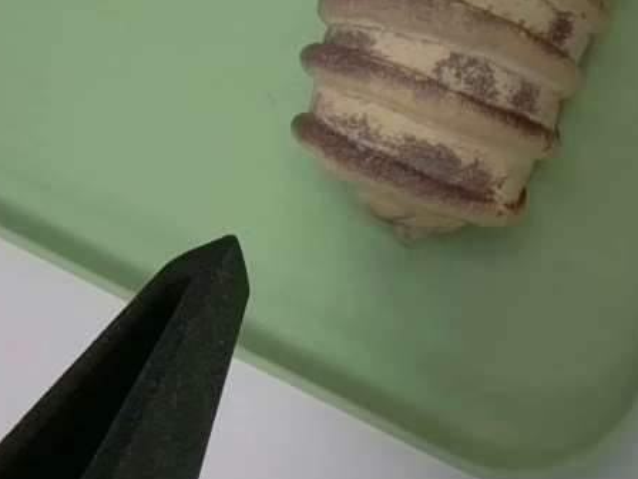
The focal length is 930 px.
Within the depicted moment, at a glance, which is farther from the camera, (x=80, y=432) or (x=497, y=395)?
(x=497, y=395)

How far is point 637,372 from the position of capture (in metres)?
0.21

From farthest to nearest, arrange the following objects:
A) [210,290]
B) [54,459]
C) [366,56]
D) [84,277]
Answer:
[84,277]
[366,56]
[210,290]
[54,459]

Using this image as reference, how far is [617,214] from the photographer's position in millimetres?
221

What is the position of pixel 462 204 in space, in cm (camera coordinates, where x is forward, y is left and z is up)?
(20.7, -3.2, 0.8)

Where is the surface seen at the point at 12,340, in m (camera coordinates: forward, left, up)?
(0.285, 0.085, -0.029)

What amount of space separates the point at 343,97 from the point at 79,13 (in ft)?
0.37

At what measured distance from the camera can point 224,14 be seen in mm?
274

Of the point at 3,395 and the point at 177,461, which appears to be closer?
the point at 177,461

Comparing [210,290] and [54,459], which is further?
[210,290]

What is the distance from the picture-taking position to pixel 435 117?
204 millimetres

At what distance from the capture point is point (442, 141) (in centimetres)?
20.5

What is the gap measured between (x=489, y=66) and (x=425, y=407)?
3.41 inches

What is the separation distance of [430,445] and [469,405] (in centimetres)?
1.4

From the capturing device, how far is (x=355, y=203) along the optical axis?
0.818 feet

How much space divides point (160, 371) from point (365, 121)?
0.12 meters

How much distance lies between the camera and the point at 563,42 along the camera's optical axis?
206mm

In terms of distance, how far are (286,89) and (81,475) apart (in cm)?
18.4

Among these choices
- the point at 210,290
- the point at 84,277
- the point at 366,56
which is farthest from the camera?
the point at 84,277

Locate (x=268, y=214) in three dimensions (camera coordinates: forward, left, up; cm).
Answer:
(25.8, 1.2, 0.6)

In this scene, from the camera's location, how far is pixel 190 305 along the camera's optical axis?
106mm

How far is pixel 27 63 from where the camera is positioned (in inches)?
11.69
